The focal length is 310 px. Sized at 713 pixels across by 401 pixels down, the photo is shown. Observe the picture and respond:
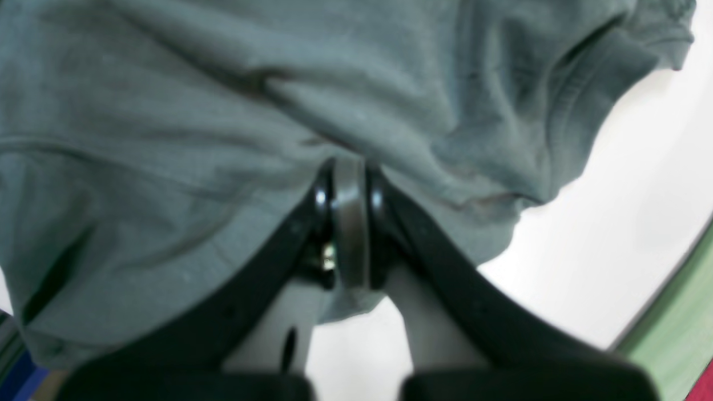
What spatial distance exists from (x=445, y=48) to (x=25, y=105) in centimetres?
18.5

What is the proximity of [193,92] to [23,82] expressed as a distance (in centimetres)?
6.4

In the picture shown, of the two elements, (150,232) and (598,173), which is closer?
(150,232)

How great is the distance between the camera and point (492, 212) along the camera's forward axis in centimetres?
17.8

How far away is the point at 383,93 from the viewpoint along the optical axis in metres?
0.150

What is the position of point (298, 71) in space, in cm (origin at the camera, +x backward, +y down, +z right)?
(-14.3, -5.9, -2.7)

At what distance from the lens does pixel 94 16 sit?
125 millimetres

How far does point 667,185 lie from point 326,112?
0.245 meters

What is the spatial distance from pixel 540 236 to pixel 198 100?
21.3cm

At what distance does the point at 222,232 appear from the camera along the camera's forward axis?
0.151 m

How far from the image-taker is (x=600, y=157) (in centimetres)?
19.6

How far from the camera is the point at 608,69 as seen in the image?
16.6 cm

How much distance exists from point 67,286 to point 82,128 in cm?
7.5

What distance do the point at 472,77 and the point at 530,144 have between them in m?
0.049

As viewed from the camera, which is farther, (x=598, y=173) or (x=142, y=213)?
(x=598, y=173)

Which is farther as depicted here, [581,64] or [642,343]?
[642,343]

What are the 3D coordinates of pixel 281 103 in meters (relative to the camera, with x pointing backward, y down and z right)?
(-0.143, -0.044, -0.034)

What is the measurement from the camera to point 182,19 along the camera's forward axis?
13.0 centimetres

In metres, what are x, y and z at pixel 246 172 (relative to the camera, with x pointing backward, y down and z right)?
(-0.147, -0.013, -0.051)

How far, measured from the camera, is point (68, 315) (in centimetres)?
14.8

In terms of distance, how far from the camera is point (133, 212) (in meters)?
0.144
